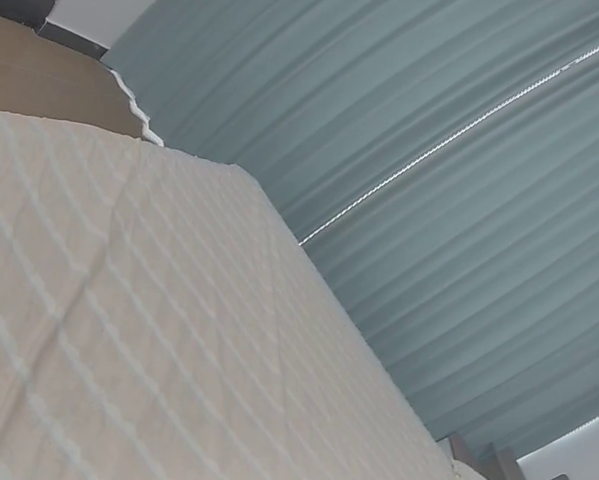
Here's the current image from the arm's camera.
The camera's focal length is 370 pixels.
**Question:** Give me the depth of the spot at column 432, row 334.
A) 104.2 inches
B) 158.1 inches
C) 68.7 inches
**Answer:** C

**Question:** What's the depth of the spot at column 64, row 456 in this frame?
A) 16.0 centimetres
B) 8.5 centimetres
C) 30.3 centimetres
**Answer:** C

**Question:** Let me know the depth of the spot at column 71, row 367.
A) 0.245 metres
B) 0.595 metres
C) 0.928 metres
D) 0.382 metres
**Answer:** D

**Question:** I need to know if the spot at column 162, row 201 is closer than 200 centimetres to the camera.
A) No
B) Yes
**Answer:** B

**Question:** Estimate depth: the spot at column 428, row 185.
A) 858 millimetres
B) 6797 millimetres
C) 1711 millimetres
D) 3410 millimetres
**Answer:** C

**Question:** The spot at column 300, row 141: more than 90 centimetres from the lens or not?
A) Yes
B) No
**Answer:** A

